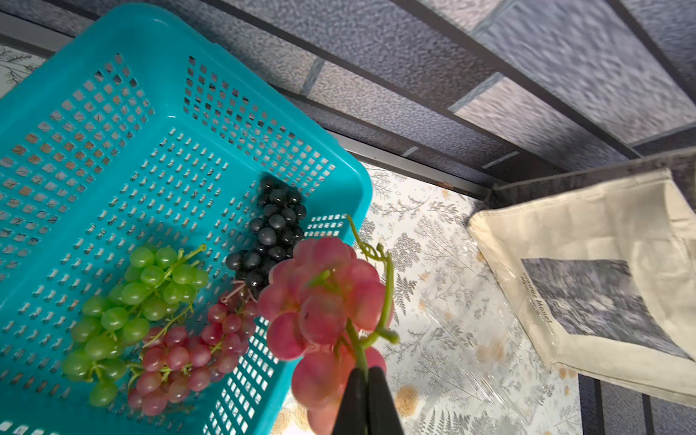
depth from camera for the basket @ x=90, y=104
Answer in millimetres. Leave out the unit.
242
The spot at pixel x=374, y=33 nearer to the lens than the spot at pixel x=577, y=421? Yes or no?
yes
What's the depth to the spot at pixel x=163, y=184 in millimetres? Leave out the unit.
316
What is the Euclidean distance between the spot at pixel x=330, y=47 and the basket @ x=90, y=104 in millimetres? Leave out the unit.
220
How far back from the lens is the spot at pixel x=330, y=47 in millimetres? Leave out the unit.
304
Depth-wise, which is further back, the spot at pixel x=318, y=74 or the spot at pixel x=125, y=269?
spot at pixel x=318, y=74
